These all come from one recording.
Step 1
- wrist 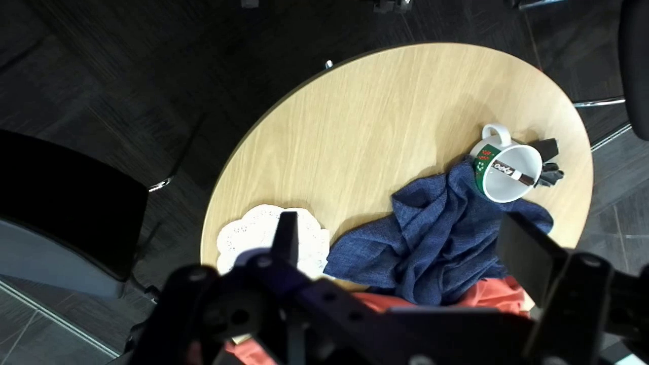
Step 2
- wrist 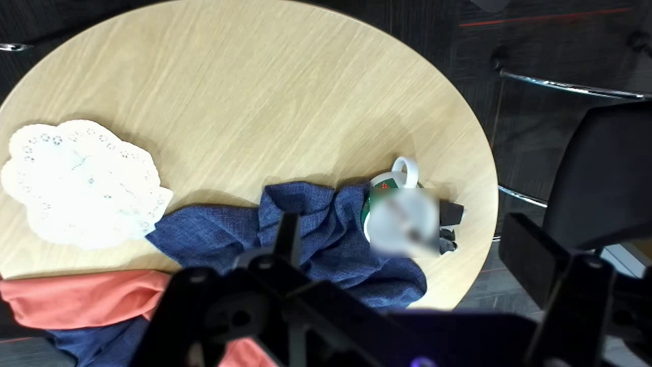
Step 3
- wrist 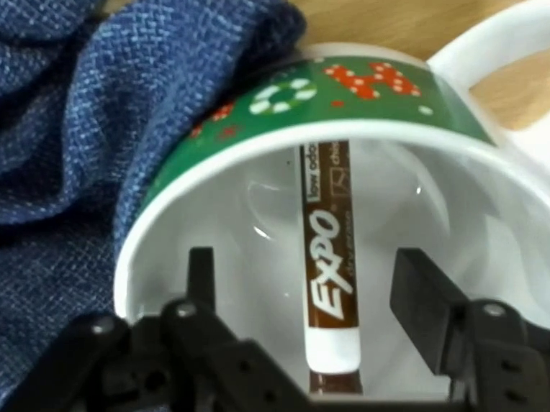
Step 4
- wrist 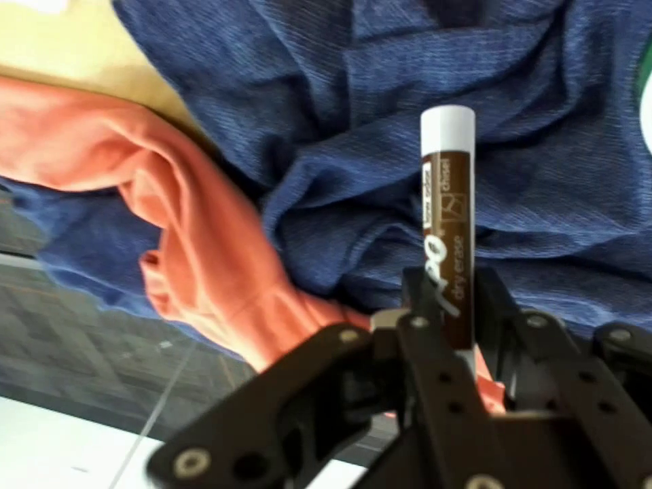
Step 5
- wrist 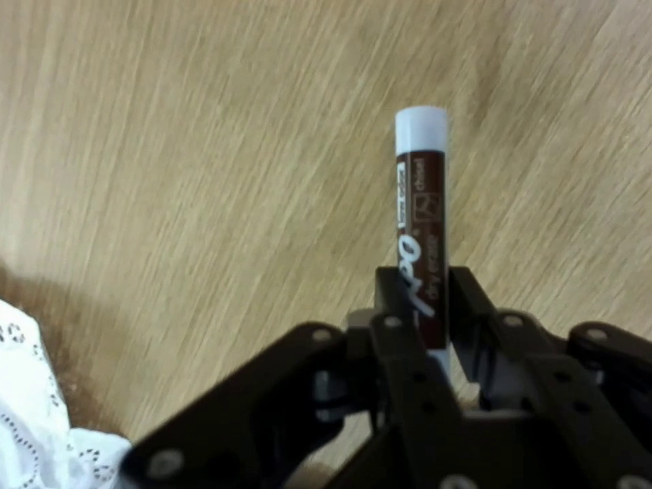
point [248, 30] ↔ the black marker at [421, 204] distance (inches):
3.9
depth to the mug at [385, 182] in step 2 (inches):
22.8
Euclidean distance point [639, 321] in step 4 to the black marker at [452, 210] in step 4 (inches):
13.8
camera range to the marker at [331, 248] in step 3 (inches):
6.5
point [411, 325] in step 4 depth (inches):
4.9
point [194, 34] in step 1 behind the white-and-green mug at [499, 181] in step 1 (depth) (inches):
18.9
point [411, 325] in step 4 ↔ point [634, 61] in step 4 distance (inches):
8.9
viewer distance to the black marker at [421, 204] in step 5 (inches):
5.9
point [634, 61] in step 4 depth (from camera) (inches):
10.1
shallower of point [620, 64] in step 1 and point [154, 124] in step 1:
point [620, 64] in step 1
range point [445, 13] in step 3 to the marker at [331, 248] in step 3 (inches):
3.3
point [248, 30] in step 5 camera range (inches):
7.5
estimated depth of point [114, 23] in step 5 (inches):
8.1
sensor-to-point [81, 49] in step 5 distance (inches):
8.3
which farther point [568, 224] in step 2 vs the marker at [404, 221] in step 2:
point [568, 224] in step 2
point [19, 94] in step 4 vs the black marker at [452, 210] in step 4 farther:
point [19, 94] in step 4
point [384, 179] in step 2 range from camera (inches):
23.2
